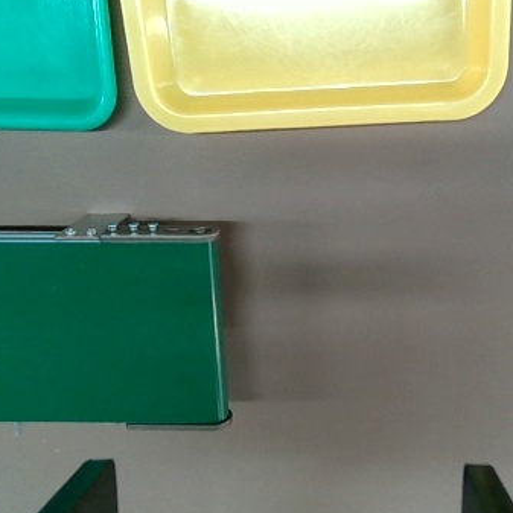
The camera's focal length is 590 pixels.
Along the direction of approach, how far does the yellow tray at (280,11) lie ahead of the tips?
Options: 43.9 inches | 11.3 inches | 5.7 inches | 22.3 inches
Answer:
11.3 inches
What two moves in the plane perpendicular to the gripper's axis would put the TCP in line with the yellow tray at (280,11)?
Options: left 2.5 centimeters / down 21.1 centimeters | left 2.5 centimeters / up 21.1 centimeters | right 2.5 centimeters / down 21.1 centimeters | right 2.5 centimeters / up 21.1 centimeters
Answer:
left 2.5 centimeters / up 21.1 centimeters
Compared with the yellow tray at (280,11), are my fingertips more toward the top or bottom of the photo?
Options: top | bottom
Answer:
bottom
